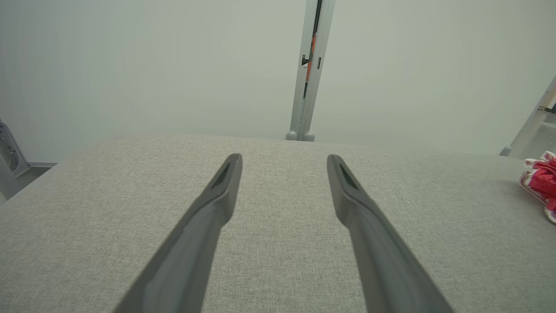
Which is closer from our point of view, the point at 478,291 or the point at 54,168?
the point at 478,291

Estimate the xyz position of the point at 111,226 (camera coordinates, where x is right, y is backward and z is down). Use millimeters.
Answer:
(-187, -229, 88)

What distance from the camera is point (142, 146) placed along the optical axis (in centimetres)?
38.0

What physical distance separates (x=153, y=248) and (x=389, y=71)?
30.96 inches

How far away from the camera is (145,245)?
0.213 m

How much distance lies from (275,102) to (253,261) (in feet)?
1.919

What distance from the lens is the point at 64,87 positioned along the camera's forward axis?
0.637 metres

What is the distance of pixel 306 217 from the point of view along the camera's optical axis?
263 mm

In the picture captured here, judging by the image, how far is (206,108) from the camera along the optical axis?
2.351 ft

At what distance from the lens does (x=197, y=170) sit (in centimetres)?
32.5

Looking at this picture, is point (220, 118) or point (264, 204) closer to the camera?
point (264, 204)

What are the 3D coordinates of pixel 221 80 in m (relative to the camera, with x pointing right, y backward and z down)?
(-0.185, -0.675, -0.219)

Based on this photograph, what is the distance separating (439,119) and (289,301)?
91.0 cm

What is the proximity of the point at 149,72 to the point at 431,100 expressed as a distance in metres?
0.972

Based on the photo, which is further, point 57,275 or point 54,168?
point 54,168

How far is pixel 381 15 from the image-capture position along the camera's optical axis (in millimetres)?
618

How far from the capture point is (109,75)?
2.086 ft
